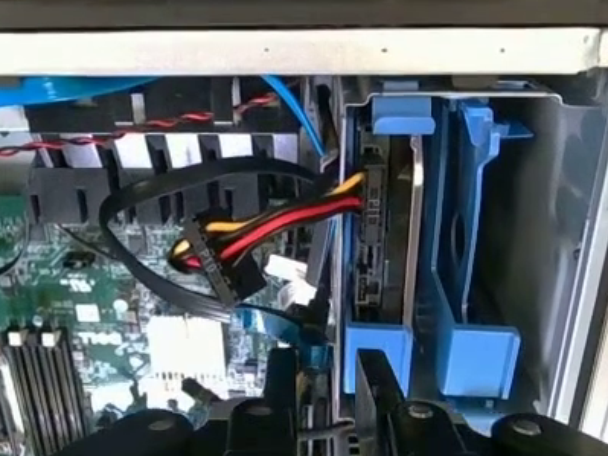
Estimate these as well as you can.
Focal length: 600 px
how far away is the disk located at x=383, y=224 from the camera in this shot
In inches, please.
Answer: 7.1 in
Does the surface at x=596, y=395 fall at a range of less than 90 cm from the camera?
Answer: yes
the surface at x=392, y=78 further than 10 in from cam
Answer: no
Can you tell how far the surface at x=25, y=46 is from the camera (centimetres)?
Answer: 14.4 cm
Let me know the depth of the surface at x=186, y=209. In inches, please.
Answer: 9.6 in
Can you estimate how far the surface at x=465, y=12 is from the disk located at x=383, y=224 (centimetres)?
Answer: 6.6 cm
